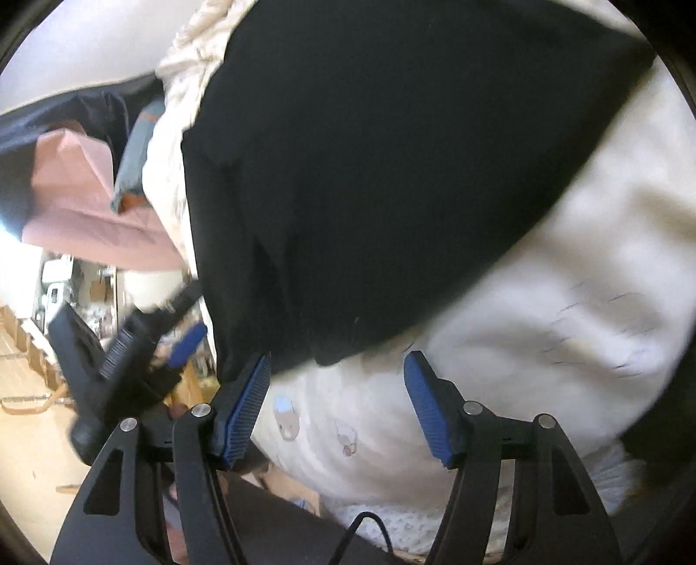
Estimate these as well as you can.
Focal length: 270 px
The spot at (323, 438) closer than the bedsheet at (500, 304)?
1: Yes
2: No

2

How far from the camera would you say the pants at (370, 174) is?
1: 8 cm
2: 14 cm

2

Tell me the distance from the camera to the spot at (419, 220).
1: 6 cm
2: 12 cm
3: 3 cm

2

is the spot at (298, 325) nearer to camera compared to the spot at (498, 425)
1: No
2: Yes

1

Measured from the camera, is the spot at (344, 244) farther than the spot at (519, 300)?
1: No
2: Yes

2

